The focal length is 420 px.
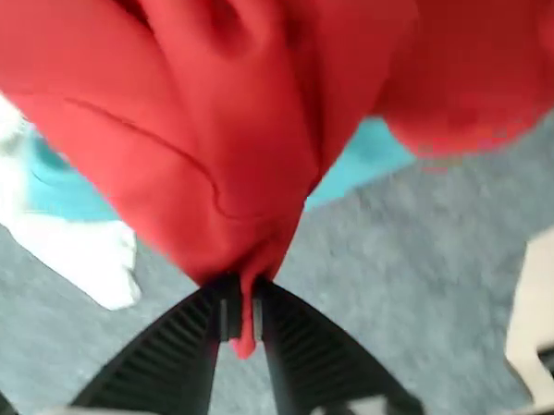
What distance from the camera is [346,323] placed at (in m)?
0.240

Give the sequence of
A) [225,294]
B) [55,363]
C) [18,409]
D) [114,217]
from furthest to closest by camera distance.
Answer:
[18,409]
[55,363]
[114,217]
[225,294]

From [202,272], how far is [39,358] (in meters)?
0.280

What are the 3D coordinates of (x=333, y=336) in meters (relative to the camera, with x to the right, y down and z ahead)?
(0.013, 0.031, 0.099)

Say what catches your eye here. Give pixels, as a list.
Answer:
- red shirt (234, 128)

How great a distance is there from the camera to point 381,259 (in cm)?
22.1

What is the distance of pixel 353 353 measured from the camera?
0.306 ft

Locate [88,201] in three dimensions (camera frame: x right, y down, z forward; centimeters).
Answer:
(-9.2, -0.3, 20.3)

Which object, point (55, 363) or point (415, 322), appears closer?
point (415, 322)

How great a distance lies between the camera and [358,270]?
0.743 feet

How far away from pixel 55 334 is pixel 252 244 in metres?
0.265

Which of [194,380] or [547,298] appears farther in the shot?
[547,298]

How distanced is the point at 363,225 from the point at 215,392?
163 millimetres

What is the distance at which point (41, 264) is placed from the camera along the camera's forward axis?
0.297 meters

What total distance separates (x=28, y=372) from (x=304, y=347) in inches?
13.56

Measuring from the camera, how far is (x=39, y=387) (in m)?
0.347

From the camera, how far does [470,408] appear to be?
0.771ft

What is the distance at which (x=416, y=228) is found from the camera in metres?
0.210
